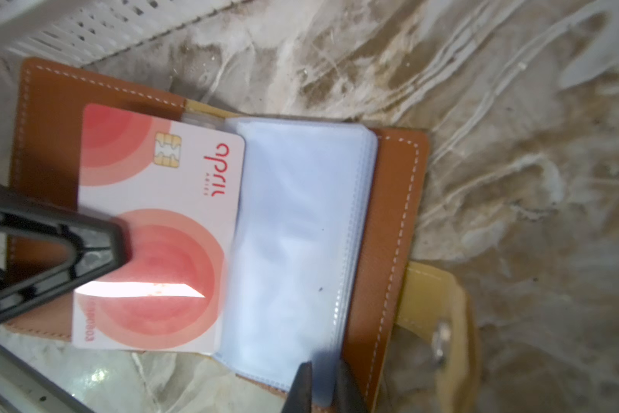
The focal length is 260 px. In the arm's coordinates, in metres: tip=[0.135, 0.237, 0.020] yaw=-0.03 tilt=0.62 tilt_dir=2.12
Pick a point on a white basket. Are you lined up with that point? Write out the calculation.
White basket: pixel (72, 32)
Spot straight below the gripper: (321, 376)
Gap right in the picture ≈ -0.113 m
Gap up in the picture ≈ 0.136 m
Picture right, in the arm's axes = (cos(yaw), sin(yaw)) = (cos(-0.03), sin(-0.03)) = (1.000, -0.030)
Picture up, in the arm's axes = (-sin(yaw), cos(yaw)) = (0.030, 1.000)
Move = gap right · picture right + gap up · picture up = -0.113 · (1.000, -0.030) + 0.136 · (0.030, 1.000) = (-0.109, 0.139) m
Goal = tip + move = (0.135, 0.237) + (-0.109, 0.139) = (0.026, 0.376) m
Distance to move = √((-0.109)² + 0.139²) = 0.177 m
Lined up (within 0.02 m)? 0.177 ≥ 0.02, so no
